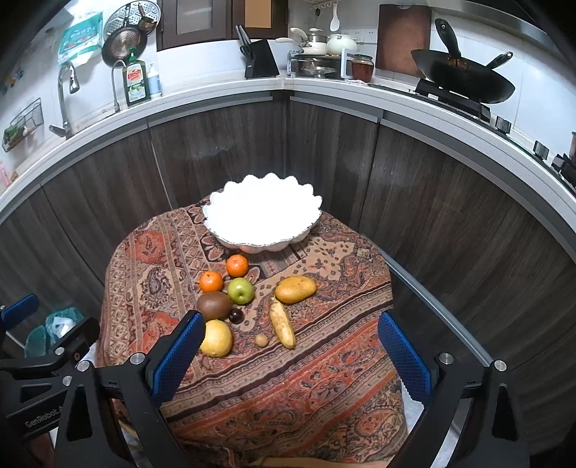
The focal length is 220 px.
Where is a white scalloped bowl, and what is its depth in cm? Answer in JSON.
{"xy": [269, 213], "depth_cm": 58.7}
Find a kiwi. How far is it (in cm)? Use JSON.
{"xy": [215, 304], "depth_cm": 35.0}
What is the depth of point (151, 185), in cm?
56.8
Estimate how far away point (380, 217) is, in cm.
52.2
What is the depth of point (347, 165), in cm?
53.6
